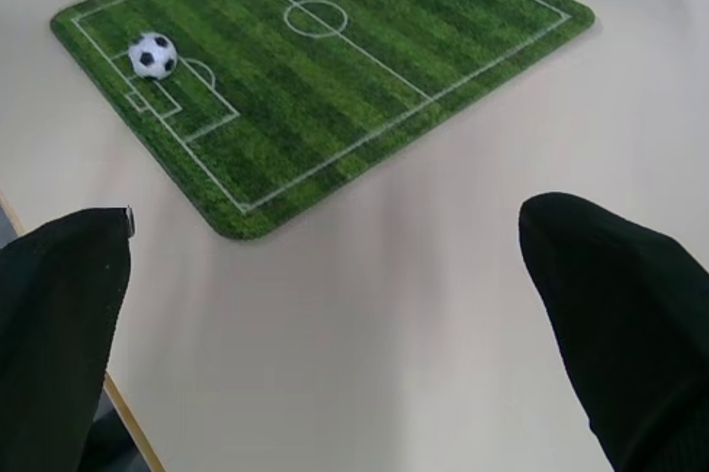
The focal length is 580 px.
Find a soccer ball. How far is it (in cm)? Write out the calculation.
Pixel: (154, 57)
Endpoints: (136, 40), (169, 73)
Size in pixels = √((169 − 136)² + (73 − 40)²) = 47 px
Physical size ≈ 2.2 cm
Distance from the camera = focal length × physical size ÷ size in pixels = 580 × 2.2 ÷ 47 = 27.1 cm
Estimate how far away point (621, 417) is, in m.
0.07
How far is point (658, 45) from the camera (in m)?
0.28
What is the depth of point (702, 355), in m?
0.06
